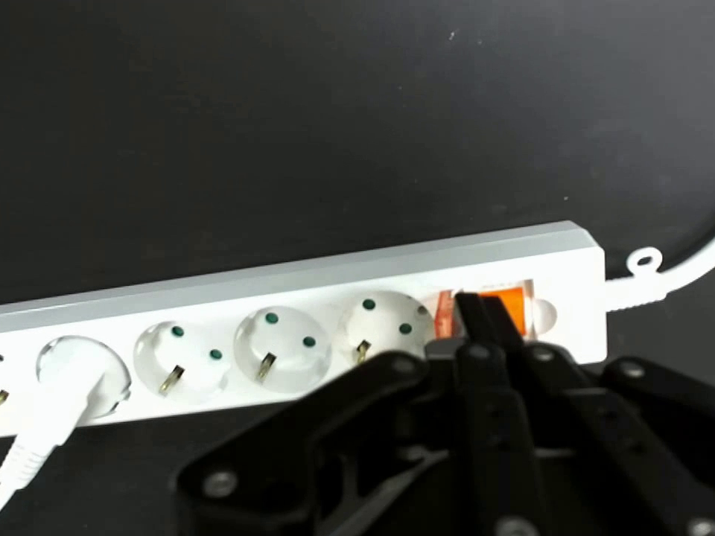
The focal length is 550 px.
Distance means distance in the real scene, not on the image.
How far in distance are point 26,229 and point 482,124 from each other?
0.674ft

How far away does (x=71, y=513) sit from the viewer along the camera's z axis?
0.309m

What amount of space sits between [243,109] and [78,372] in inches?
4.85

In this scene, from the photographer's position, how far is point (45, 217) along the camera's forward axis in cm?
24.9

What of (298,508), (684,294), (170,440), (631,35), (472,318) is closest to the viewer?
(298,508)

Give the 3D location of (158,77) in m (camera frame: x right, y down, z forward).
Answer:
(-0.080, -0.077, 0.225)

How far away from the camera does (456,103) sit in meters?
0.221

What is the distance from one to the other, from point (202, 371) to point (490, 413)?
0.173 metres

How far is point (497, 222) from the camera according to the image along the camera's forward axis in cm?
23.9

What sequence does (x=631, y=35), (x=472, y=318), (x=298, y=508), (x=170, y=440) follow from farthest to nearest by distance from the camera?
(x=170, y=440) → (x=631, y=35) → (x=472, y=318) → (x=298, y=508)

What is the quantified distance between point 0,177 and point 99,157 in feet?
0.149

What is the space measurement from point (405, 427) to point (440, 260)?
4.10 inches

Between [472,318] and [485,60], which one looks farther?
[485,60]

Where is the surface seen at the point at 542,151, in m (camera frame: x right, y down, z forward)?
(0.077, -0.049, 0.226)

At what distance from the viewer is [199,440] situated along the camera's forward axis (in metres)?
0.287

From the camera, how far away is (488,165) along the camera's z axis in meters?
0.229

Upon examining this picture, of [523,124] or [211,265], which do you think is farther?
[211,265]

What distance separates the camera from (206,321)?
219mm

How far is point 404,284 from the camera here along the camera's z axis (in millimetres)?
209

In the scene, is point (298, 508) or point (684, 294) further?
point (684, 294)

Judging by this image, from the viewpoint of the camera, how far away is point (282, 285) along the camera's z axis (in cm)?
22.0

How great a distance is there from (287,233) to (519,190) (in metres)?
0.103

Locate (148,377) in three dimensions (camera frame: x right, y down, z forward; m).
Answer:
(-0.087, 0.046, 0.232)
